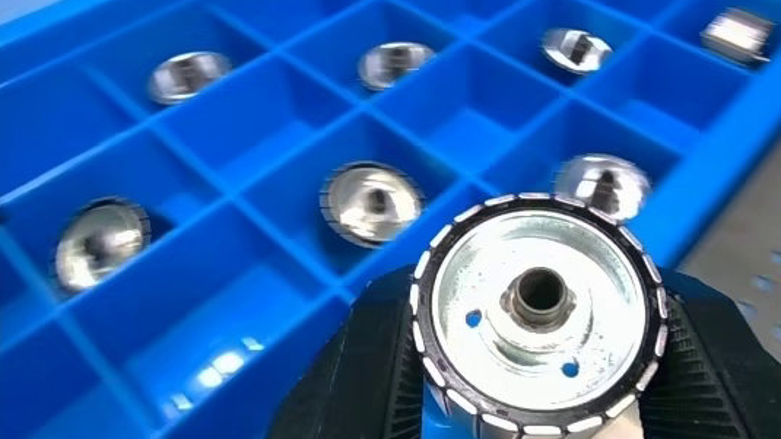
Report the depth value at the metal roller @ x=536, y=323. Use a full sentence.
The distance between the lens and the metal roller @ x=536, y=323 is 0.081m.
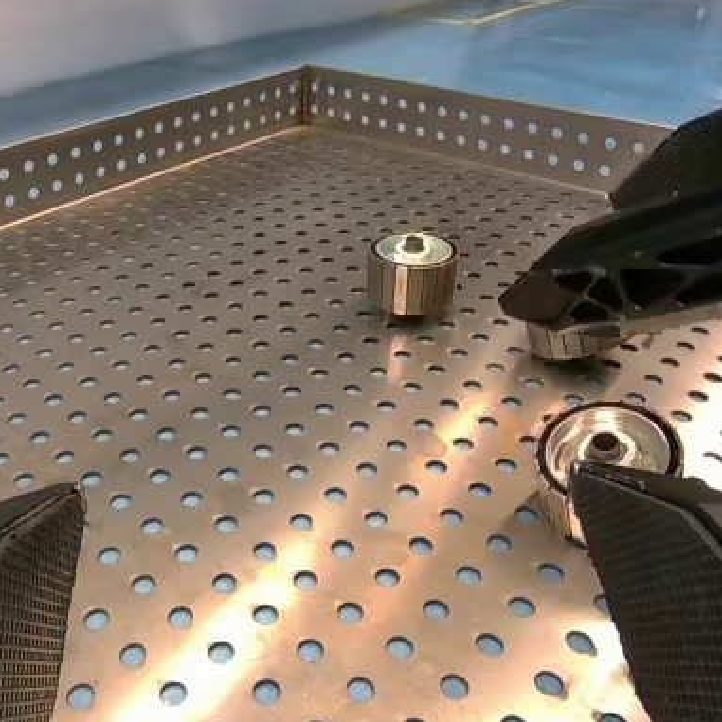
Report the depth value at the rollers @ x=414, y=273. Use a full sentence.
The distance between the lens and the rollers @ x=414, y=273 is 0.289m.
